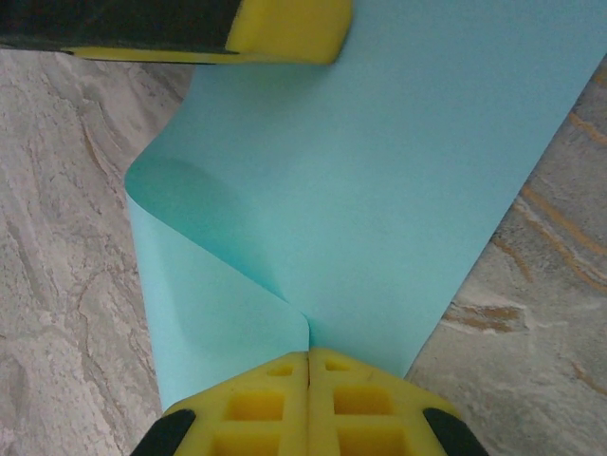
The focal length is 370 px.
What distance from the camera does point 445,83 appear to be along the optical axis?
86 millimetres

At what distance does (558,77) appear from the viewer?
7.7cm

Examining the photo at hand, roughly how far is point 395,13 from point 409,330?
7.8cm

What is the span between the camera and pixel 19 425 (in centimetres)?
14.8

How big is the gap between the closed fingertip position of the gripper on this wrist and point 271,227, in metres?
0.038

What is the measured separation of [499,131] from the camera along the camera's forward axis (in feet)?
0.266

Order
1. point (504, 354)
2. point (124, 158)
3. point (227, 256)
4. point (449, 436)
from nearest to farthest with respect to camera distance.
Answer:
1. point (449, 436)
2. point (504, 354)
3. point (227, 256)
4. point (124, 158)

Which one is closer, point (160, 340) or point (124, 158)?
point (160, 340)

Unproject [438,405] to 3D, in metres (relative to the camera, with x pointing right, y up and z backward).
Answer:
(0.024, -0.031, -0.065)

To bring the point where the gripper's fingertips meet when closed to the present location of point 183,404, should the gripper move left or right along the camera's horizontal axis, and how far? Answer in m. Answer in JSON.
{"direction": "left", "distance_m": 0.023}

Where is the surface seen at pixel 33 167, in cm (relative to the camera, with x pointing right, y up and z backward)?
(-11.3, 2.5, -15.3)

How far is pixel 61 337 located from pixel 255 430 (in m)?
0.119

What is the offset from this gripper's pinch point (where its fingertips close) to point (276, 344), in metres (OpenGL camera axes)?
(-0.008, 0.005, -0.003)

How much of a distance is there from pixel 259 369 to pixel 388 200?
49 mm

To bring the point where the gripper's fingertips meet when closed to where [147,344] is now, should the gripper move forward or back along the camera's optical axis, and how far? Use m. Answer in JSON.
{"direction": "forward", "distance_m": 0.029}

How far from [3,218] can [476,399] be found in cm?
19.2

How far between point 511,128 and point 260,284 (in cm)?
7.1

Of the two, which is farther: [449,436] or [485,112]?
[485,112]

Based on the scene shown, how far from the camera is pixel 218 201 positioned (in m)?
0.108

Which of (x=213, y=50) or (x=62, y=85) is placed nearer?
(x=213, y=50)

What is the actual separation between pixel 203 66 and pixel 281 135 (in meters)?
0.038

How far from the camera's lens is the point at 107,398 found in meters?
0.128

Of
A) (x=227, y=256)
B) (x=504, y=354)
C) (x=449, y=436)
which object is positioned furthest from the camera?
(x=227, y=256)

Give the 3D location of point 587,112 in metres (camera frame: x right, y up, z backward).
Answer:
(0.058, 0.024, -0.075)

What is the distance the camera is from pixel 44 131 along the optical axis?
0.151m

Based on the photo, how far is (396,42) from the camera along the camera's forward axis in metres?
0.092

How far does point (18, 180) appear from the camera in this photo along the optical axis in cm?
15.7
